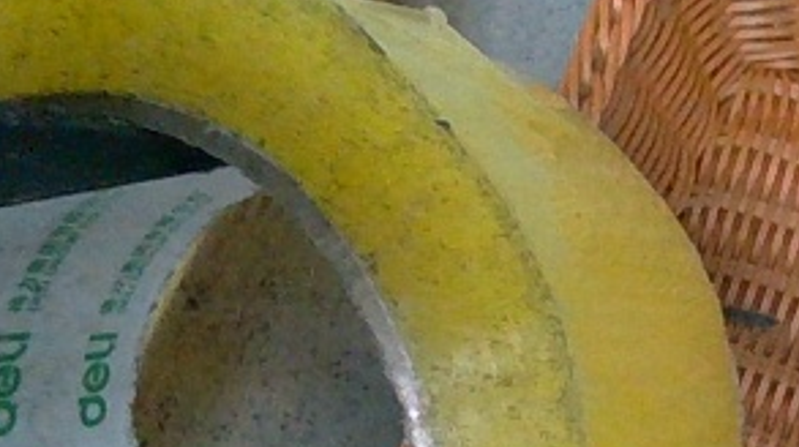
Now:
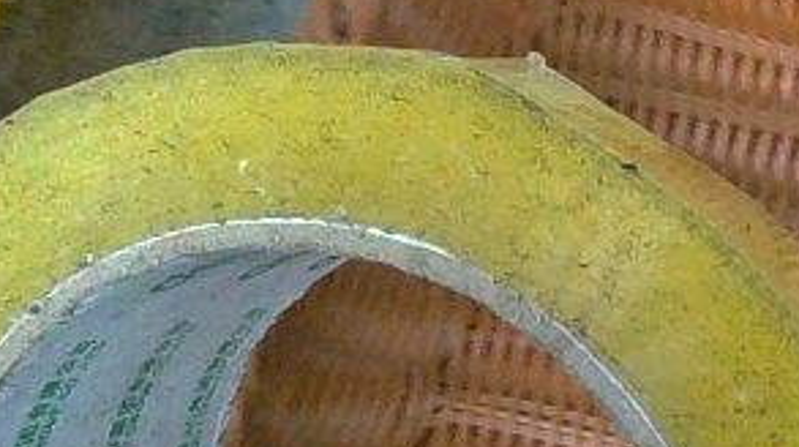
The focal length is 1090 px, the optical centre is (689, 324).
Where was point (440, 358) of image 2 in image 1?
hidden
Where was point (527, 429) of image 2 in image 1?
out of view
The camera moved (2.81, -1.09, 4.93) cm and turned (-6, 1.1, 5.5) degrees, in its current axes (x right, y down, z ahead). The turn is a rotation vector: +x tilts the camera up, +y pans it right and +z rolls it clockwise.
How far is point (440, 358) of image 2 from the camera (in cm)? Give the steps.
Match in image 1: hidden, so can't triangulate
Depth by eye ≈ 25.0 cm
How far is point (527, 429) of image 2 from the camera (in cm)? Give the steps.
Match in image 1: out of view, so can't triangulate
Depth by eye ≈ 25.0 cm
